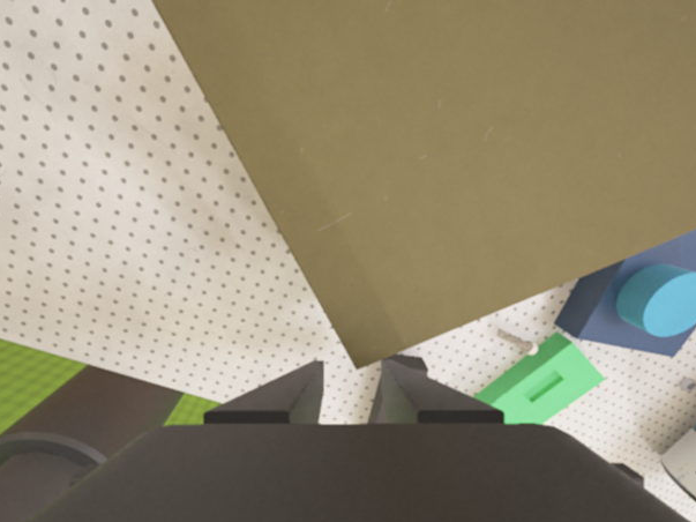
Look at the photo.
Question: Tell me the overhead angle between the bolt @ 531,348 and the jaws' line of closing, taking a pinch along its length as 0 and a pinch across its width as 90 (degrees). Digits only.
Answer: 29

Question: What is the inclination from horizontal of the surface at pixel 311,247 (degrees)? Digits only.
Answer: 0

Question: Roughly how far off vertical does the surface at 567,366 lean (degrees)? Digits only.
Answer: 90

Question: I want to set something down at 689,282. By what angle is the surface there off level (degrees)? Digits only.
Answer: 0

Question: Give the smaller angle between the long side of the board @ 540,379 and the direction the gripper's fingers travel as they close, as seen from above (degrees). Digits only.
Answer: 46

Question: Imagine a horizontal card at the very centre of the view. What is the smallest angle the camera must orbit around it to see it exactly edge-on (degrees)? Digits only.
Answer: 72

